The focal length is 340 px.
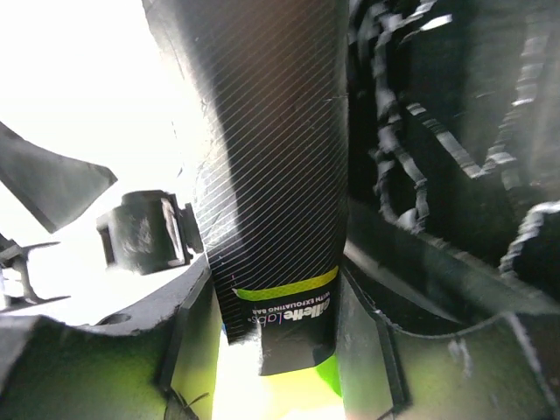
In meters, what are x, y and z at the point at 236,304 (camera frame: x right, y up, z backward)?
(-0.016, -0.030, -0.115)

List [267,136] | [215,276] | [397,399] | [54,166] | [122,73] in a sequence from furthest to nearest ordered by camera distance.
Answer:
[122,73] → [54,166] → [215,276] → [267,136] → [397,399]

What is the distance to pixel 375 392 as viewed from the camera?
0.080 meters

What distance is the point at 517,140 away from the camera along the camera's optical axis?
0.076 m

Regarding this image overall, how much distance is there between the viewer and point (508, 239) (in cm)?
8.3

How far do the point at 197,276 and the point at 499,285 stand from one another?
0.283 feet

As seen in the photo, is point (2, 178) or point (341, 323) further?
point (2, 178)

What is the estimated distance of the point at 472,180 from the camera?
8.9cm

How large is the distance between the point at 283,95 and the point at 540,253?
6.9 centimetres

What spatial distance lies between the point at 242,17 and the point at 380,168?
7.5cm

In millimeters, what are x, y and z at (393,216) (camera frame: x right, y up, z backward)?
(41, -1, -127)

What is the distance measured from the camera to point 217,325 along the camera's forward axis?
0.119 m

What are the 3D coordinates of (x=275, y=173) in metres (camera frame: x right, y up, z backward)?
(-0.002, 0.011, -0.093)

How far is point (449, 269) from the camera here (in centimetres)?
10.7

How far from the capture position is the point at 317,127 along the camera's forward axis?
0.089 meters

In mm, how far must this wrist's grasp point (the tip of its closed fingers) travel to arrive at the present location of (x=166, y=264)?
216

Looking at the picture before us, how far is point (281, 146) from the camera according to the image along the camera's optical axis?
0.294ft

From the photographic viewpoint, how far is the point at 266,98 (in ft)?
0.275

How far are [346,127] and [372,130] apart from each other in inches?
1.50

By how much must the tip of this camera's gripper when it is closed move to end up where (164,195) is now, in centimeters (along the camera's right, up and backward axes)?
(-11.7, 3.8, -19.3)

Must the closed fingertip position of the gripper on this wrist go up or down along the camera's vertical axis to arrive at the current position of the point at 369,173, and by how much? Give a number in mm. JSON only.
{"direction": "up", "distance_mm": 35}

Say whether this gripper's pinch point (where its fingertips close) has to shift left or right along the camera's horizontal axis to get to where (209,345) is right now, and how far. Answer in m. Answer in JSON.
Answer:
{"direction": "left", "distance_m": 0.021}

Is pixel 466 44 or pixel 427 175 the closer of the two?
pixel 466 44

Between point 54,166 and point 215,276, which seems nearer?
point 215,276

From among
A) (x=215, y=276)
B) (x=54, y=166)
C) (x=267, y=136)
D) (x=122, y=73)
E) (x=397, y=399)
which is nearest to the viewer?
(x=397, y=399)

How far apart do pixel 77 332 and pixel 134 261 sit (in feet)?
1.014
